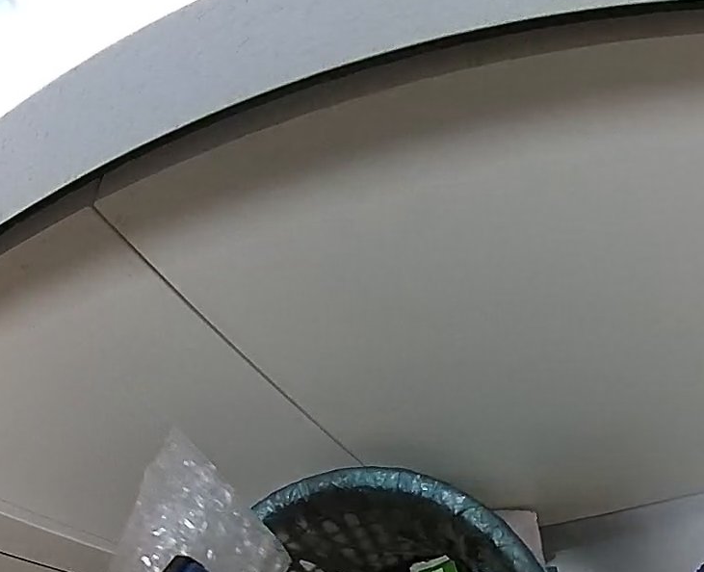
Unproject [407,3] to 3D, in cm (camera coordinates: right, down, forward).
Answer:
(1.2, -7.7, 14.8)

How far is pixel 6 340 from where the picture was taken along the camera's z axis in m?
0.299

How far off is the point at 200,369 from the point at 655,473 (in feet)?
1.534

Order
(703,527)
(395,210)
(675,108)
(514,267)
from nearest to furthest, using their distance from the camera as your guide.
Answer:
(675,108) → (395,210) → (514,267) → (703,527)

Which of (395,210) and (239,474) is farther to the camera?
(239,474)

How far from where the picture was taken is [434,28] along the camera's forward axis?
0.155 meters

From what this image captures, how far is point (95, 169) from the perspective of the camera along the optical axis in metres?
0.190

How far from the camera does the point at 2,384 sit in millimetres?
337

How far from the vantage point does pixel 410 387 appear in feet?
1.192

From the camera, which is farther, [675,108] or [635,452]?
[635,452]

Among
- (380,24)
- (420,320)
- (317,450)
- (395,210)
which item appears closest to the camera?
(380,24)

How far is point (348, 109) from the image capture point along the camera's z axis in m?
0.199

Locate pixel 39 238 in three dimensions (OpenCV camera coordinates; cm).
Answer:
(-14.0, -2.7, 24.0)

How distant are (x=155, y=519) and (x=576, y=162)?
0.782 feet

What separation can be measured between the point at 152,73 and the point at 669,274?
25.1 centimetres

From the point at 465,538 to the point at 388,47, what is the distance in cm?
36.0

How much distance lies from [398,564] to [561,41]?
49.3cm

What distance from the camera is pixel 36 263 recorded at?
25.3 cm

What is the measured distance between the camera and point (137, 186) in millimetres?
223

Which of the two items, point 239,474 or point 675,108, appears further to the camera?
point 239,474

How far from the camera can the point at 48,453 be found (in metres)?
0.426

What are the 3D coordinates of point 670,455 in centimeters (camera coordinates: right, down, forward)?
(30.4, 15.6, 49.3)

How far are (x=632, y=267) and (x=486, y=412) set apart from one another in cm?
16.8
